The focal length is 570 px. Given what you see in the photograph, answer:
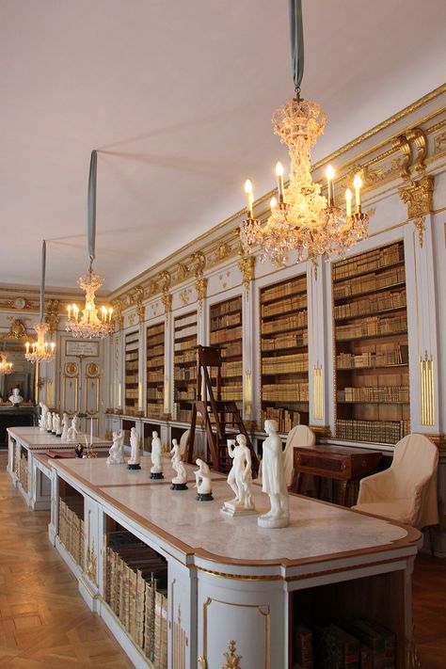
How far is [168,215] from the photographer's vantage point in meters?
8.87

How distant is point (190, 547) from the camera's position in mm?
2283

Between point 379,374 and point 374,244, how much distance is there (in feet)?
4.59

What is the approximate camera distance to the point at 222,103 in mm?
5336

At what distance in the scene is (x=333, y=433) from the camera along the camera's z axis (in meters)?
6.21

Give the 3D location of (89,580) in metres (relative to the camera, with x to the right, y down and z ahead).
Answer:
(-0.88, 1.62, 3.74)

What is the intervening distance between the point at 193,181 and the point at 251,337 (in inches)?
90.0

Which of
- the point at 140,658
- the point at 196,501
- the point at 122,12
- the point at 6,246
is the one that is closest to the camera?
the point at 140,658

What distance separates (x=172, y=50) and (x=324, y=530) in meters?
3.76

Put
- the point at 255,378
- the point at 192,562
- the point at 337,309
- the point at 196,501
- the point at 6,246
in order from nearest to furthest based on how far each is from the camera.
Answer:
the point at 192,562 → the point at 196,501 → the point at 337,309 → the point at 255,378 → the point at 6,246

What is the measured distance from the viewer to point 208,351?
8.36 meters

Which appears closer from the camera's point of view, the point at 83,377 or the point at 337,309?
the point at 337,309

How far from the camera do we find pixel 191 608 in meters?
2.19

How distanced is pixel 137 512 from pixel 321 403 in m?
3.77

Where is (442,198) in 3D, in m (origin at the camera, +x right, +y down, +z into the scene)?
(1.97, -1.22, 5.09)

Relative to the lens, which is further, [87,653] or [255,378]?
[255,378]

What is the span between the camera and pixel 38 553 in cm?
493

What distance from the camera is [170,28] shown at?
421 centimetres

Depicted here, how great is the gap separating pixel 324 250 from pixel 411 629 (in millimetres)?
2370

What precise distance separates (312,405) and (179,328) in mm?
4744

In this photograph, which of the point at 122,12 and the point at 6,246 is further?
the point at 6,246

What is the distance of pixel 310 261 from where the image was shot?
675cm

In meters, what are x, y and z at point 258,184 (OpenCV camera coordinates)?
(0.47, -1.97, 7.48)
